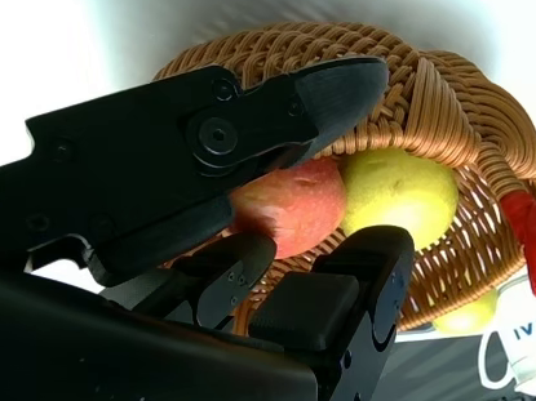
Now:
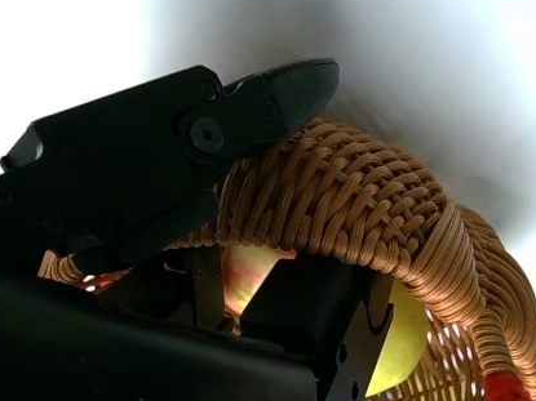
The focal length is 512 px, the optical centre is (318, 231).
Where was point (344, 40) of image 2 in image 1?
out of view
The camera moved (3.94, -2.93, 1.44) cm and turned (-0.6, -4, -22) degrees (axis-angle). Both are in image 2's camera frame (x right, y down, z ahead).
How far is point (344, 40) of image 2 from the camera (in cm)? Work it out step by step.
Match in image 1: out of view, so can't triangulate
Depth by eye ≈ 16.3 cm
